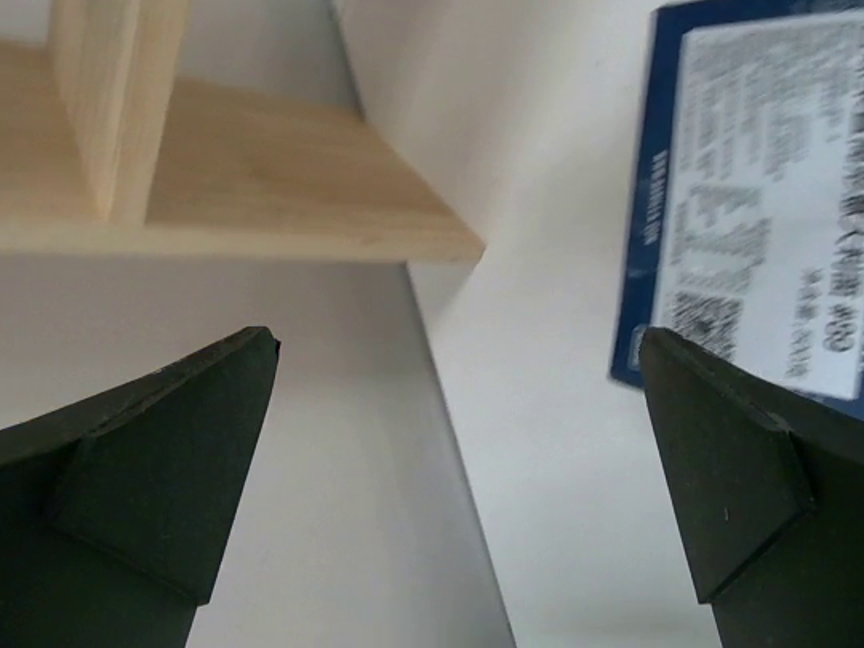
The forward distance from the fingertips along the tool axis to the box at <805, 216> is five centimetres.
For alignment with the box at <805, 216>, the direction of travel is right.
